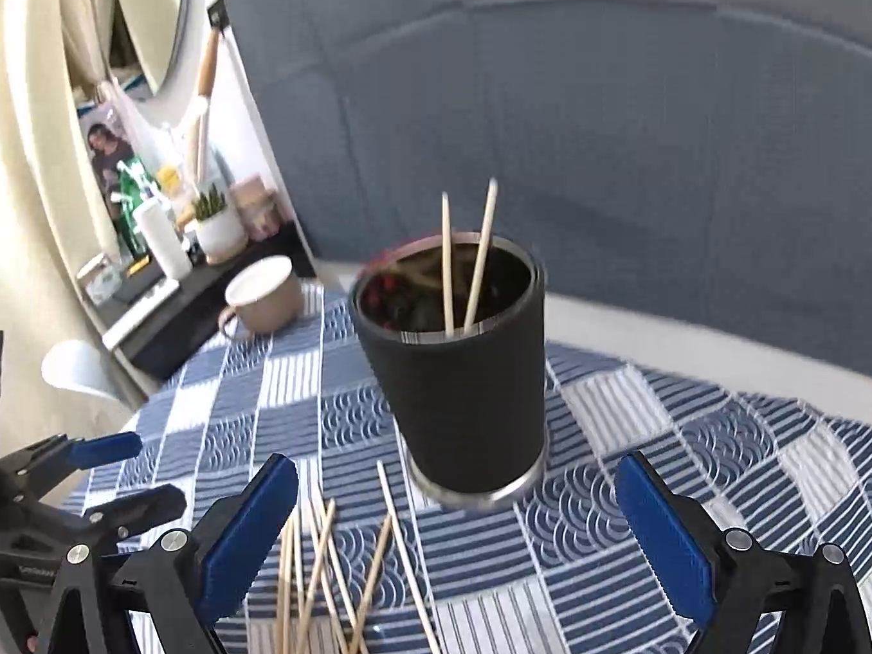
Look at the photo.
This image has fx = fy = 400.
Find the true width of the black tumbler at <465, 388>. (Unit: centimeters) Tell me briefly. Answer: It's about 9.5 cm across.
